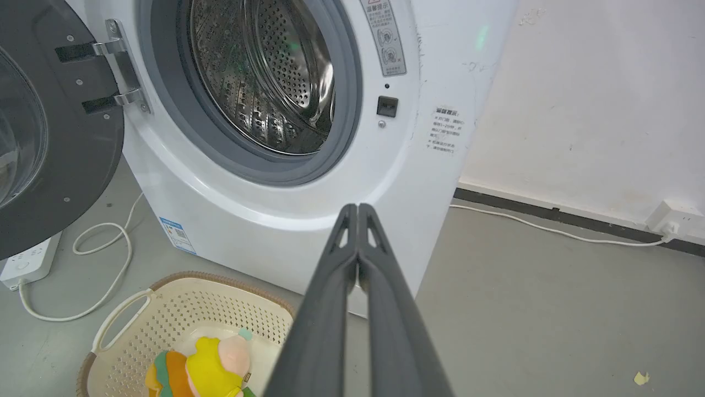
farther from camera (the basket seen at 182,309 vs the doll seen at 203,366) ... basket
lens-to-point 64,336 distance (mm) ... 539
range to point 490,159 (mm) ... 815
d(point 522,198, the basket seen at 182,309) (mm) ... 958
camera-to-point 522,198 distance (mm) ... 841
